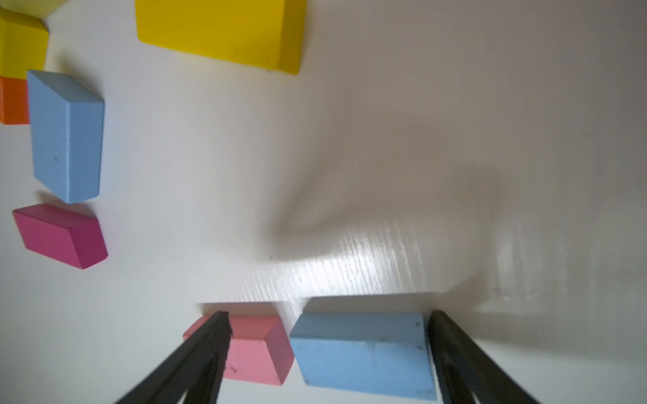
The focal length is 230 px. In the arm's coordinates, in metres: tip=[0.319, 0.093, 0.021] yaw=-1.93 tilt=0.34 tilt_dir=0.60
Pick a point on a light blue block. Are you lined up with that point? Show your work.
Light blue block: at (360, 352)
Where the gripper would land: (332, 314)
Gap right in the picture ≈ 0.014 m
Gap up in the picture ≈ -0.006 m
Picture right, in the arm's axes = (cos(yaw), sin(yaw)) = (cos(-1.93), sin(-1.93)) = (-0.352, -0.936)
Picture up, in the arm's axes = (-sin(yaw), cos(yaw)) = (0.936, -0.352)
Move = gap right × picture right + gap up × picture up = 0.014 × (-0.352, -0.936) + (-0.006) × (0.936, -0.352) = (-0.011, -0.011) m
Target = tip + move = (0.319, 0.093) + (-0.011, -0.011) = (0.308, 0.082) m
Length of the move = √((-0.011)² + (-0.011)²) = 0.016 m
Lined up (within 0.02 m)? 0.016 < 0.02, so yes
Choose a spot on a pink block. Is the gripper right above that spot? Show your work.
Pink block: at (259, 350)
Where the gripper would land: (332, 314)
Gap right in the picture ≈ -0.035 m
Gap up in the picture ≈ -0.022 m
Picture right, in the arm's axes = (cos(yaw), sin(yaw)) = (cos(-1.93), sin(-1.93)) = (-0.352, -0.936)
Picture up, in the arm's axes = (-sin(yaw), cos(yaw)) = (0.936, -0.352)
Move = gap right × picture right + gap up × picture up = -0.035 × (-0.352, -0.936) + (-0.022) × (0.936, -0.352) = (-0.008, 0.041) m
Target = tip + move = (0.319, 0.093) + (-0.008, 0.041) = (0.311, 0.134) m
Length of the move = √((-0.008)² + 0.041²) = 0.042 m
Lined up (within 0.02 m)? 0.042 ≥ 0.02, so no
